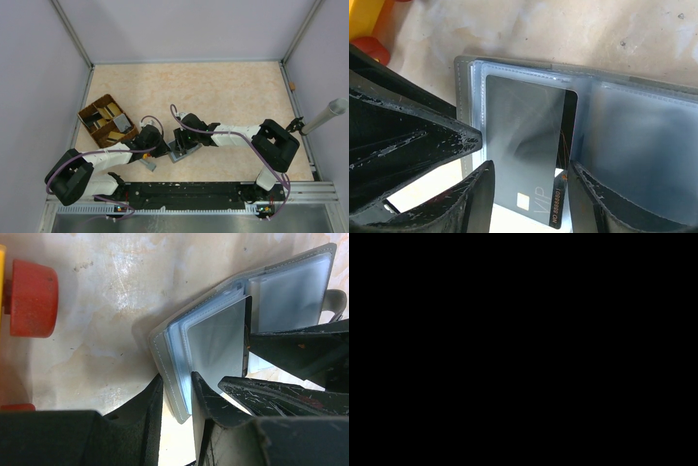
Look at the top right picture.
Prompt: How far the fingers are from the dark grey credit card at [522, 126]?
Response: 2.2cm.

